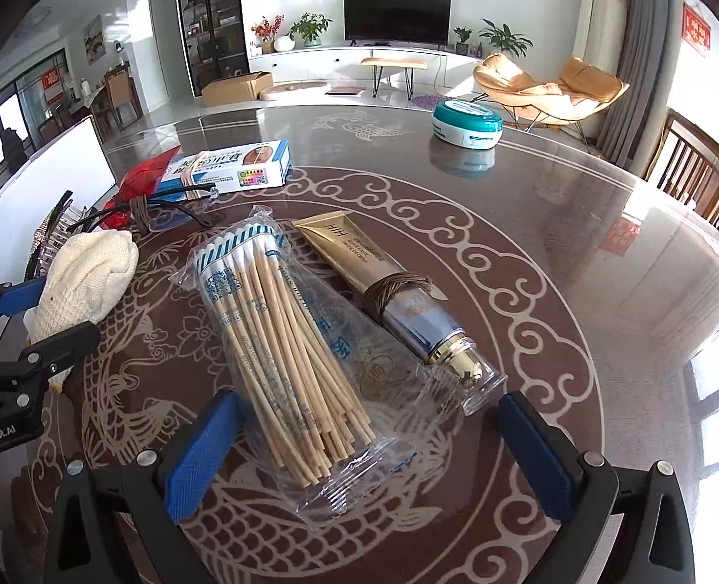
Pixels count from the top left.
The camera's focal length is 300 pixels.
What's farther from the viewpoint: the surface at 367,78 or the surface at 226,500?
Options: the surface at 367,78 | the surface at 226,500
the surface at 367,78
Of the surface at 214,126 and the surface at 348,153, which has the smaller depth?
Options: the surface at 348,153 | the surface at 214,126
the surface at 348,153
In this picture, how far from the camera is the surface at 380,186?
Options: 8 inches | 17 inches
8 inches
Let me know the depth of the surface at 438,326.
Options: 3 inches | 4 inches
4 inches
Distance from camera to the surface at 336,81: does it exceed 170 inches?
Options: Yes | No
No
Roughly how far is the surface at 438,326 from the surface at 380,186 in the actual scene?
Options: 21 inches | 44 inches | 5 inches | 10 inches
5 inches
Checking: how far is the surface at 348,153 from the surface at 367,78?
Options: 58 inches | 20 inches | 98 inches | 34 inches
98 inches
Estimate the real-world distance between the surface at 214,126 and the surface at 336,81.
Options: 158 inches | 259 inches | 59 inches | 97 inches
97 inches
